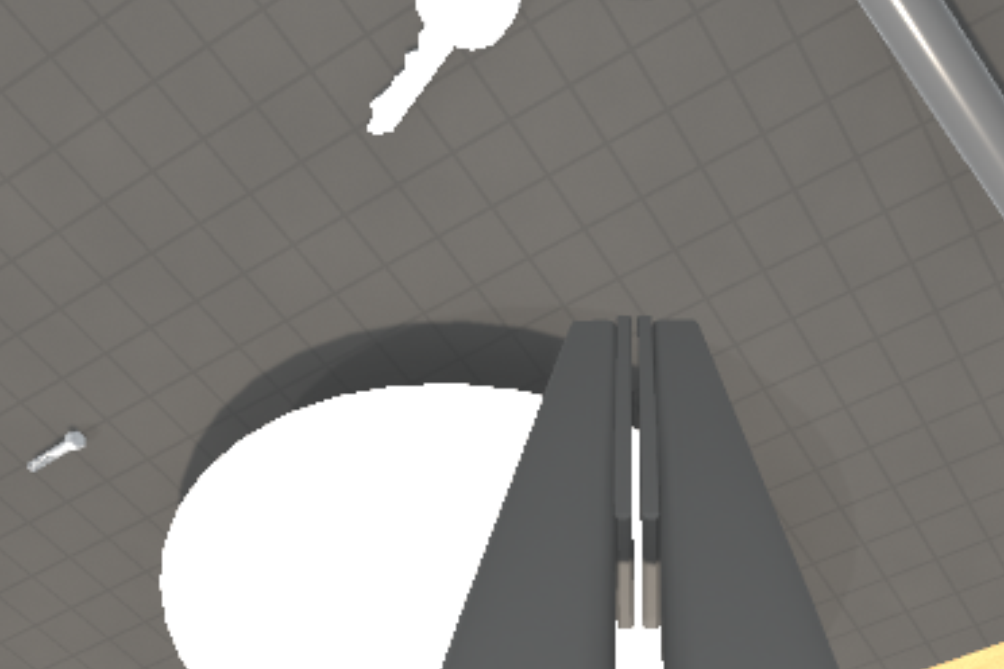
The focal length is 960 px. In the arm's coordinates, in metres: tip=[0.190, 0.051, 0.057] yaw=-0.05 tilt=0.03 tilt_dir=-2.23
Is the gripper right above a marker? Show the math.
Marker: pixel (932, 47)
Spot straight below the gripper: (638, 127)
Offset right in the image ≈ 0.059 m
Offset up in the image ≈ 0.022 m
Image right, in the arm's axes = (cos(yaw), sin(yaw)) = (cos(-0.05), sin(-0.05)) = (0.999, -0.050)
Image up, in the arm's axes = (-sin(yaw), cos(yaw)) = (0.050, 0.999)
Move = offset right × image right + offset up × image up = 0.059 × (0.999, -0.050) + 0.022 × (0.050, 0.999) = (0.060, 0.019) m
Target = tip + move = (0.190, 0.051) + (0.060, 0.019) = (0.250, 0.070) m
Length of the move = √(0.060² + 0.019²) = 0.063 m
Lined up (within 0.02 m)? 0.063 ≥ 0.02, so no
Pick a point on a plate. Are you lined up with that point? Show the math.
Plate: pixel (365, 575)
Spot straight below the gripper: (638, 127)
Offset right in the image ≈ -0.081 m
Offset up in the image ≈ -0.137 m
Image right, in the arm's axes = (cos(yaw), sin(yaw)) = (cos(-0.05), sin(-0.05)) = (0.999, -0.050)
Image up, in the arm's axes = (-sin(yaw), cos(yaw)) = (0.050, 0.999)
Move = offset right × image right + offset up × image up = -0.081 × (0.999, -0.050) + (-0.137) × (0.050, 0.999) = (-0.088, -0.133) m
Target = tip + move = (0.190, 0.051) + (-0.088, -0.133) = (0.102, -0.082) m
Length of the move = √((-0.088)² + (-0.133)²) = 0.159 m
Lined up (within 0.02 m)? 0.159 ≥ 0.02, so no
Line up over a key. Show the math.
Key: pixel (449, 20)
Spot straight below the gripper: (638, 127)
Offset right in the image ≈ -0.040 m
Offset up in the image ≈ 0.025 m
Image right, in the arm's axes = (cos(yaw), sin(yaw)) = (cos(-0.05), sin(-0.05)) = (0.999, -0.050)
Image up, in the arm's axes = (-sin(yaw), cos(yaw)) = (0.050, 0.999)
Move = offset right × image right + offset up × image up = -0.040 × (0.999, -0.050) + 0.025 × (0.050, 0.999) = (-0.039, 0.027) m
Target = tip + move = (0.190, 0.051) + (-0.039, 0.027) = (0.151, 0.078) m
Length of the move = √((-0.039)² + 0.027²) = 0.047 m
Lined up already (within 0.02 m)? 0.047 ≥ 0.02, so no
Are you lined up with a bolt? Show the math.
Bolt: pixel (58, 451)
Spot straight below the gripper: (638, 127)
Offset right in the image ≈ -0.159 m
Offset up in the image ≈ -0.091 m
Image right, in the arm's axes = (cos(yaw), sin(yaw)) = (cos(-0.05), sin(-0.05)) = (0.999, -0.050)
Image up, in the arm's axes = (-sin(yaw), cos(yaw)) = (0.050, 0.999)
Move = offset right × image right + offset up × image up = -0.159 × (0.999, -0.050) + (-0.091) × (0.050, 0.999) = (-0.163, -0.083) m
Target = tip + move = (0.190, 0.051) + (-0.163, -0.083) = (0.027, -0.032) m
Length of the move = √((-0.163)² + (-0.083)²) = 0.183 m
Lined up (within 0.02 m)? 0.183 ≥ 0.02, so no
